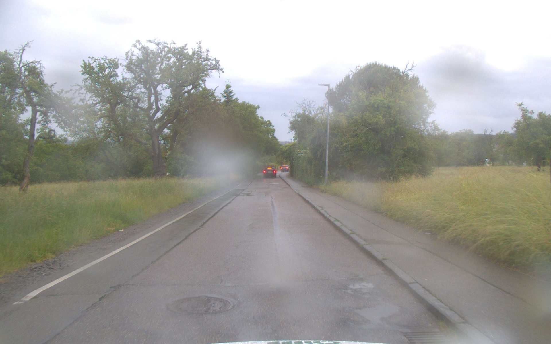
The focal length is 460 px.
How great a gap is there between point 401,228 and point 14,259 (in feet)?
26.7

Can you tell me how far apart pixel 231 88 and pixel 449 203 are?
53.7 meters

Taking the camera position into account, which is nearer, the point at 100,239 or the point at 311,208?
the point at 100,239

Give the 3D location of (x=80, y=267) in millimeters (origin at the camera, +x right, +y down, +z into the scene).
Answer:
(-3194, 1509, 7419)

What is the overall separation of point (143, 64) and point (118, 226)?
67.9 ft

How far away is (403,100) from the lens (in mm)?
25831

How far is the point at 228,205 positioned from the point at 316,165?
18.3m

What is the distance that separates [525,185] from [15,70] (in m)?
22.8

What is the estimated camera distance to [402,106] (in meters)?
25.3

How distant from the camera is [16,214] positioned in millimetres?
10252

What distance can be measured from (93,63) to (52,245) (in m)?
27.4

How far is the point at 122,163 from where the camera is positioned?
55115mm

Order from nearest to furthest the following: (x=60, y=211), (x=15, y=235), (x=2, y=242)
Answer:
(x=2, y=242)
(x=15, y=235)
(x=60, y=211)

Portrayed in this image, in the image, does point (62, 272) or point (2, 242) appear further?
point (2, 242)

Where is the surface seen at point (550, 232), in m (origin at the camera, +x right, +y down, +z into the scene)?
(3.31, 0.73, 5.66)

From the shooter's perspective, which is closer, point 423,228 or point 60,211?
point 423,228

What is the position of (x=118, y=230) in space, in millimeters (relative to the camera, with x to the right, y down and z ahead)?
(-4249, 1528, 12173)

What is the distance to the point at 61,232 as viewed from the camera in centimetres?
974

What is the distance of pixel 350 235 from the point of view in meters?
10.6

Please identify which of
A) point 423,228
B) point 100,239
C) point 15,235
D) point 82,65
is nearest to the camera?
point 15,235

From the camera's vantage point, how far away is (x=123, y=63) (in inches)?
1173

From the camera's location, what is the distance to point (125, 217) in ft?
44.6

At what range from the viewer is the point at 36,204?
39.3ft
